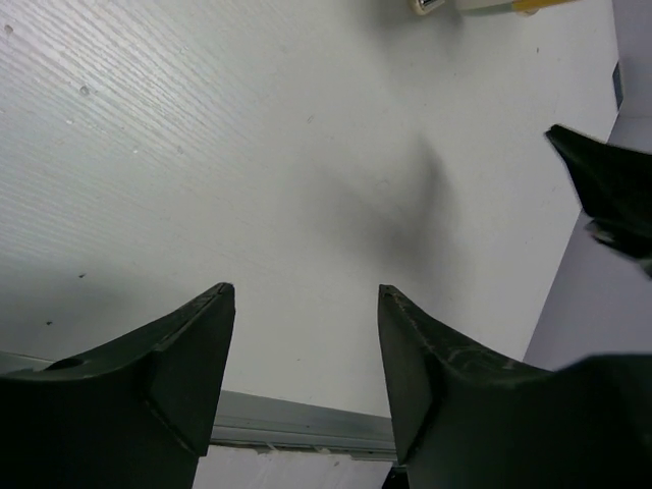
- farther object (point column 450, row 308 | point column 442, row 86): Point column 450, row 308
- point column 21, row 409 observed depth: 1.9 inches
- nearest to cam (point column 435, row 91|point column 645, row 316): Point column 435, row 91
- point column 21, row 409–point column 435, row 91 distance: 15.5 inches
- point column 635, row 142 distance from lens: 31.7 inches
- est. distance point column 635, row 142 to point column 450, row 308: 25.3 inches
